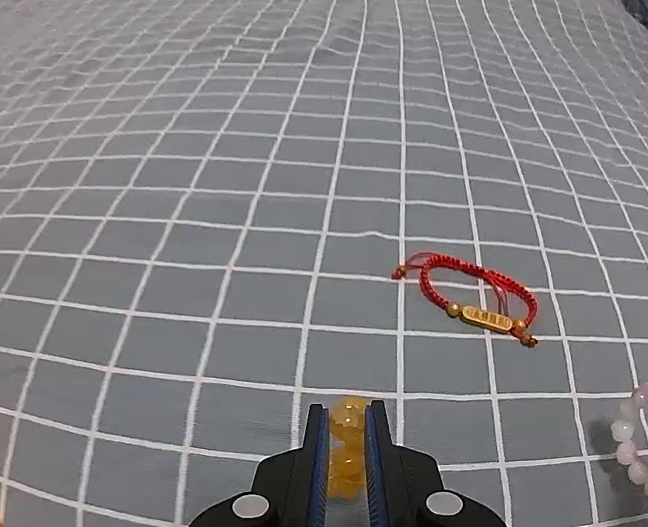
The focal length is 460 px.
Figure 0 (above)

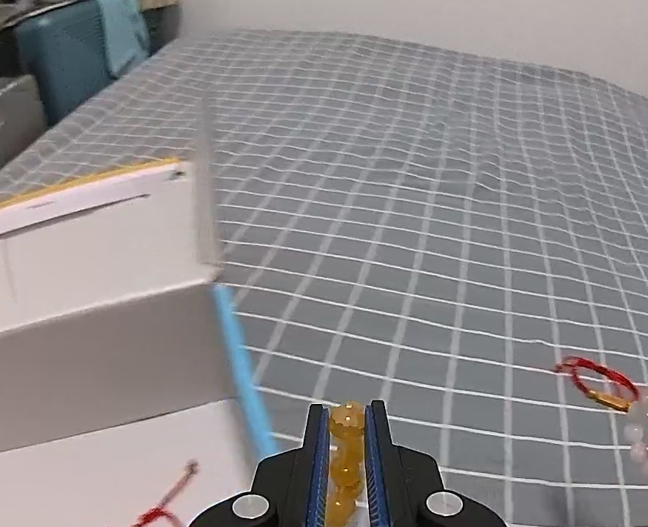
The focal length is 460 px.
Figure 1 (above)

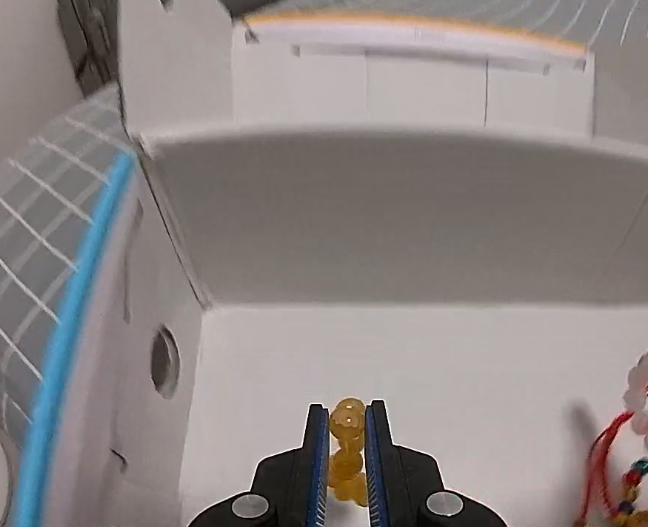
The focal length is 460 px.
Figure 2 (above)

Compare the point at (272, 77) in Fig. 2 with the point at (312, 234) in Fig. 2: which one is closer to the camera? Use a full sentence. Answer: Measured from the camera, the closer of the point at (272, 77) in Fig. 2 and the point at (312, 234) in Fig. 2 is the point at (312, 234) in Fig. 2.
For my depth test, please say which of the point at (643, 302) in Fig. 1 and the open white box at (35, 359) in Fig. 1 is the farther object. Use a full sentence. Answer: When the point at (643, 302) in Fig. 1 and the open white box at (35, 359) in Fig. 1 are compared by camera distance, the farther is the point at (643, 302) in Fig. 1.
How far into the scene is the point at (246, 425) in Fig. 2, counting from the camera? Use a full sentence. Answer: The photo places the point at (246, 425) in Fig. 2 at a depth of 217 mm.
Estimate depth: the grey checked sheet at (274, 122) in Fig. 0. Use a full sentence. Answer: In camera coordinates, the grey checked sheet at (274, 122) in Fig. 0 has a depth of 378 mm.
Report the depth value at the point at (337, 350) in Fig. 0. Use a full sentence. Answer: The point at (337, 350) in Fig. 0 lies at roughly 229 mm from the camera.
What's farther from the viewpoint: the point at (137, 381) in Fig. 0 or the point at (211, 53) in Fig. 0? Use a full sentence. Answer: Between the point at (137, 381) in Fig. 0 and the point at (211, 53) in Fig. 0, the greater distance from the camera belongs to the point at (211, 53) in Fig. 0.
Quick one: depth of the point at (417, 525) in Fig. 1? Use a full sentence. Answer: The camera sees the point at (417, 525) in Fig. 1 at a depth of 68 mm.
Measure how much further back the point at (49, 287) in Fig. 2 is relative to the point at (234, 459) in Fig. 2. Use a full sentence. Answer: The difference in camera distance, the point at (49, 287) in Fig. 2 minus the point at (234, 459) in Fig. 2, is 70 mm.
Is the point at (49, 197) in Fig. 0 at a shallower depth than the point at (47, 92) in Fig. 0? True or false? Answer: True.
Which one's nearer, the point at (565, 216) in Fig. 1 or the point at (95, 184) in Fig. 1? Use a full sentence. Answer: In the comparison between the point at (565, 216) in Fig. 1 and the point at (95, 184) in Fig. 1, the closer to the camera is the point at (95, 184) in Fig. 1.
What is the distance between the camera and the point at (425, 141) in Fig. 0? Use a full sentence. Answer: The distance from the camera to the point at (425, 141) in Fig. 0 is 369 mm.
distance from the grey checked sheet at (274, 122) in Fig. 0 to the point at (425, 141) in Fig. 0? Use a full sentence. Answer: The distance from the grey checked sheet at (274, 122) in Fig. 0 to the point at (425, 141) in Fig. 0 is 129 mm.
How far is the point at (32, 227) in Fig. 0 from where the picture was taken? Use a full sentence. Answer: The point at (32, 227) in Fig. 0 has a depth from the camera of 282 mm.
